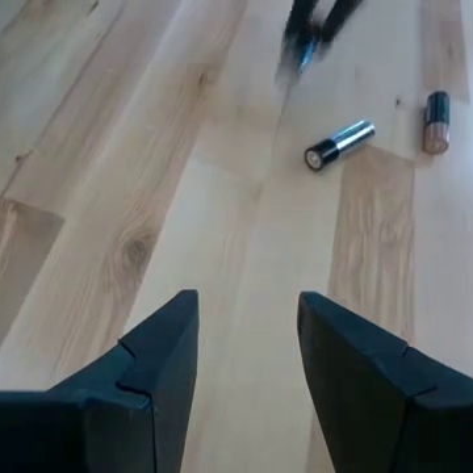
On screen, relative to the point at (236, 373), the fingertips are higher.
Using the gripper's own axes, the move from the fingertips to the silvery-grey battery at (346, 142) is 6.8 centimetres to the right, 2.4 centimetres up and 15.8 centimetres forward.
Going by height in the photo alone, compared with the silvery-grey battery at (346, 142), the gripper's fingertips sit lower.
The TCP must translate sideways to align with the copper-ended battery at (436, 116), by 13.6 centimetres to the right.
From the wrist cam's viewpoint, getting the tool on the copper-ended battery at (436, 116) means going up.
